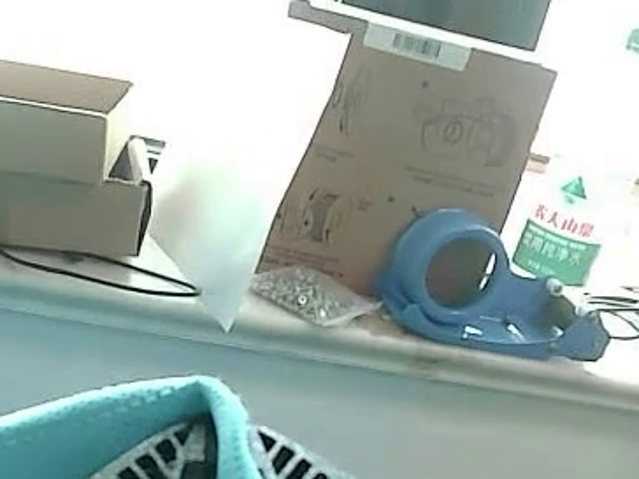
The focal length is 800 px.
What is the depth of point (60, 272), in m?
0.545
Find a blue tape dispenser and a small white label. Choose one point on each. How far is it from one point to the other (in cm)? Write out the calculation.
Blue tape dispenser: pixel (522, 314), depth ≈ 62.9 cm
Small white label: pixel (423, 50), depth ≈ 58.8 cm
Offset in the image plane ≈ 21.4 cm
Depth offset = 62.9 − 58.8 = 4.1 cm
Total distance = √(offset in the image plane² + depth offset²) = √(21.4² + 4.1²) = 21.8 cm
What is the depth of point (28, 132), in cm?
53.5
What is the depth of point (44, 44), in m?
0.967
